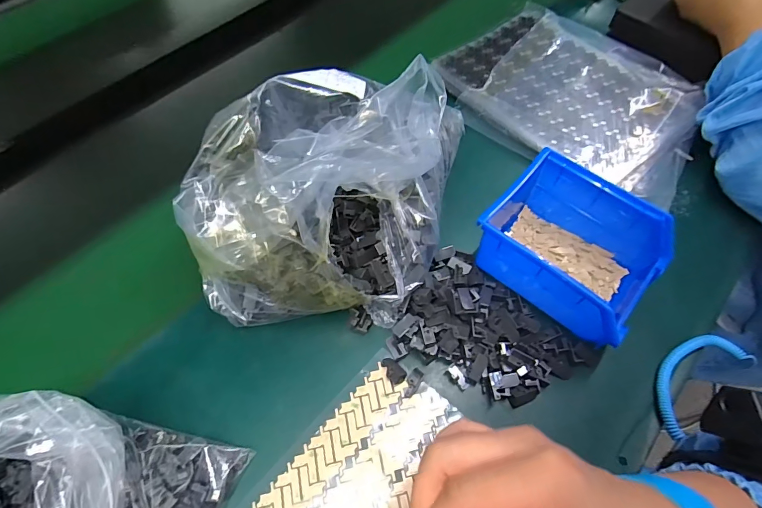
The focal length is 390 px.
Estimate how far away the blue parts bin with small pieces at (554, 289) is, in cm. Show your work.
Edge pixels: (493, 203), (643, 295)
Actual size ≈ 14.8 cm
Size in pixels = √((643 − 493)² + (295 − 203)²) = 176 px
Distance = focal length × actual size / size in pixels = 390 × 14.8 / 176 = 32.8 cm
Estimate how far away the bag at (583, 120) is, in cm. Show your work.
Edge pixels: (434, 60), (683, 167)
Actual size ≈ 31.9 cm
Size in pixels = √((683 − 434)² + (167 − 60)²) = 271 px
Distance = focal length × actual size / size in pixels = 390 × 31.9 / 271 = 45.9 cm
